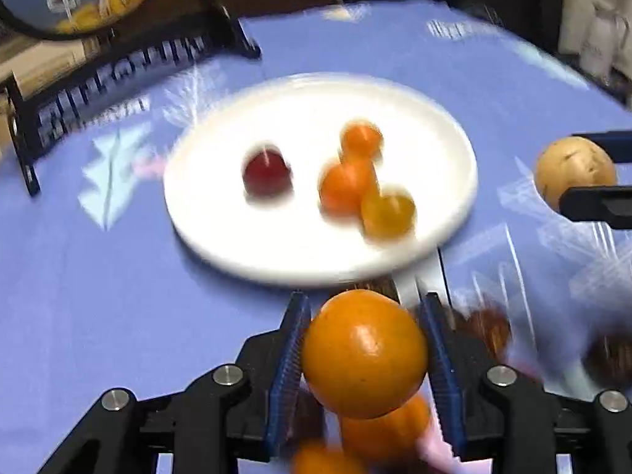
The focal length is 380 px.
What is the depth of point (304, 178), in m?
0.320
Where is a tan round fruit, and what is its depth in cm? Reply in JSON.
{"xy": [569, 163], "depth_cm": 15.1}
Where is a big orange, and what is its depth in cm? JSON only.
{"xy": [380, 441], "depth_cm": 14.9}
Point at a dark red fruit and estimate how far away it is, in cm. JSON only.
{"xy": [267, 176], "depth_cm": 27.9}
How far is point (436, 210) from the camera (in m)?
0.282
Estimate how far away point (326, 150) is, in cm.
34.5
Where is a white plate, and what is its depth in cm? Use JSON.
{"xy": [281, 241], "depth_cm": 27.0}
